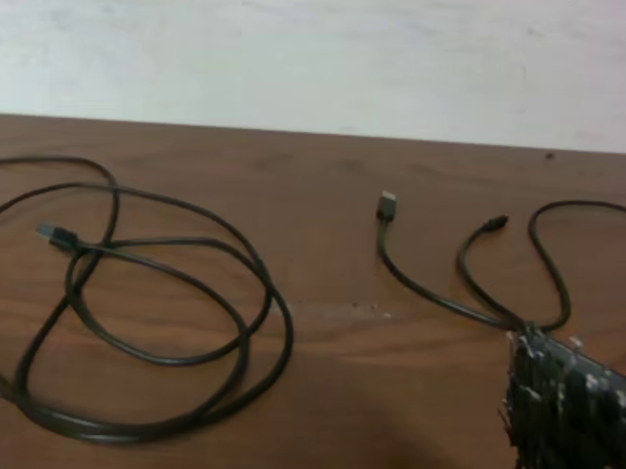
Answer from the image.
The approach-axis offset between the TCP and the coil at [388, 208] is 351 mm.
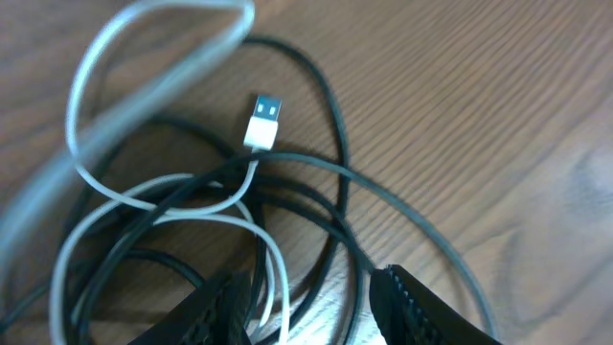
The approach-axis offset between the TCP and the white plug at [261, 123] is 73 mm.
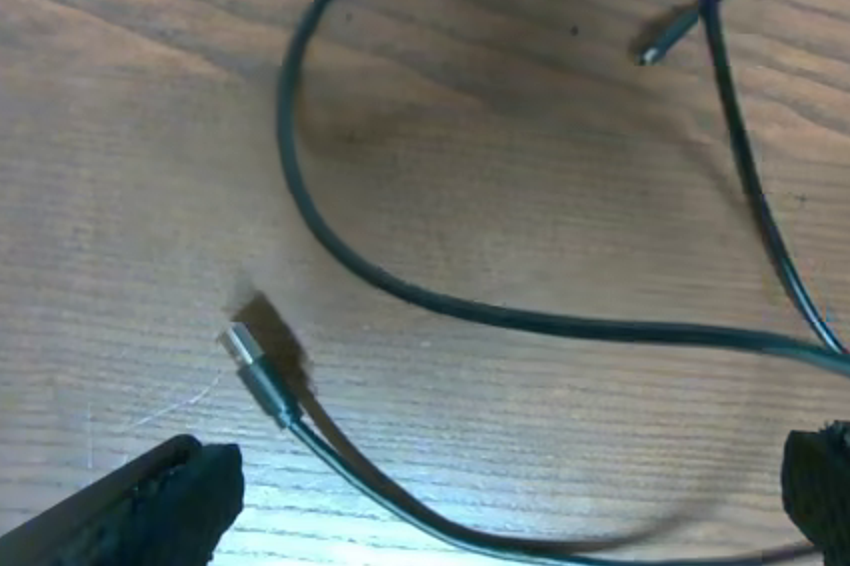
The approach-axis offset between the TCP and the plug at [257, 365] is 97 mm.
